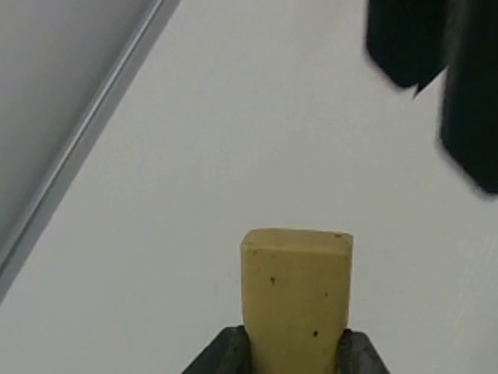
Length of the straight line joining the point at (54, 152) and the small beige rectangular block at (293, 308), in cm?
54.7 centimetres

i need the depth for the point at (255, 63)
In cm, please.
55.5 centimetres

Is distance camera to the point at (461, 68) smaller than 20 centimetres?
yep

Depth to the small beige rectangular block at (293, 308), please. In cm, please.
13.0 centimetres

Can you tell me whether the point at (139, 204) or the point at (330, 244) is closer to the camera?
the point at (330, 244)

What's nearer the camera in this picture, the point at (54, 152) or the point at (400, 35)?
the point at (400, 35)

